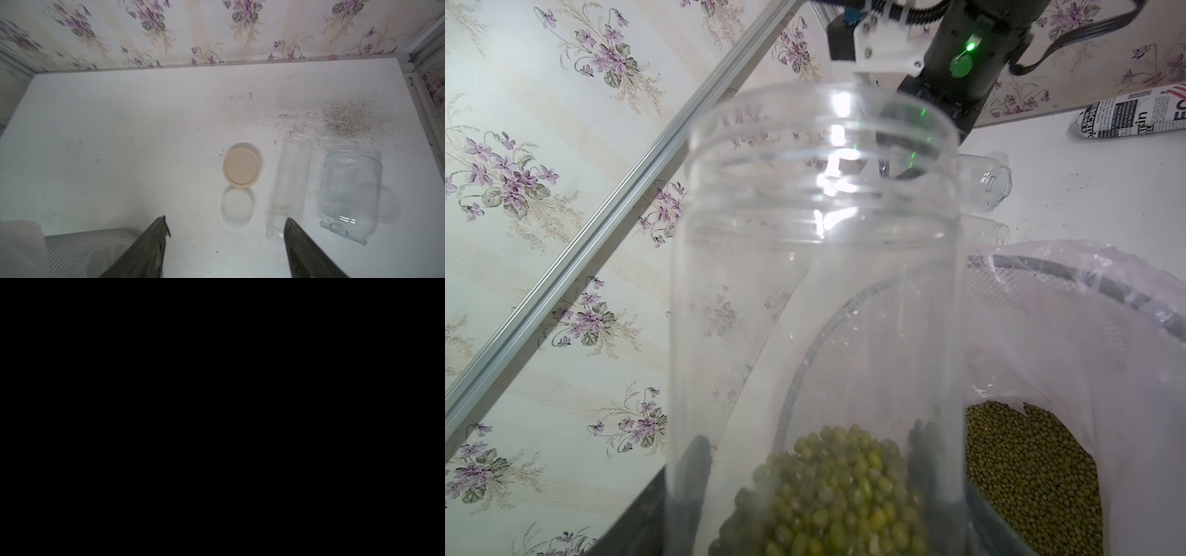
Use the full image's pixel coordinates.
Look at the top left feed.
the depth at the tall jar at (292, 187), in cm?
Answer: 31.7 centimeters.
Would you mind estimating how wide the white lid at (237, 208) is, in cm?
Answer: 6.7 centimeters.
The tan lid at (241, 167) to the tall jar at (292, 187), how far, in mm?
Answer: 109 millimeters.
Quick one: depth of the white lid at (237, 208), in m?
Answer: 0.313 meters.
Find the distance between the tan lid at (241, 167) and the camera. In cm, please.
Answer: 33.7 centimeters.
